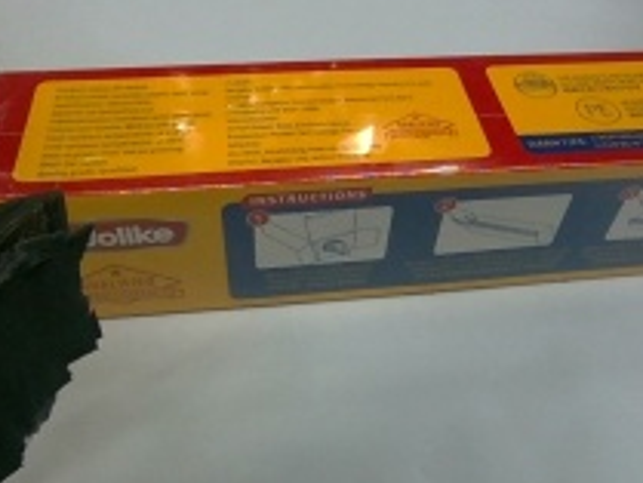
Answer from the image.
[request] Estimate depth: the box seen at (487, 158). (Unit: mm) No need to be exact. Use a full sentence. If something is missing from the image, reply "can't see it".
[reply] In this image, the depth of the box seen at (487, 158) is roughly 176 mm.
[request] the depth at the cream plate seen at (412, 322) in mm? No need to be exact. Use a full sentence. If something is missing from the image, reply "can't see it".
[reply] can't see it
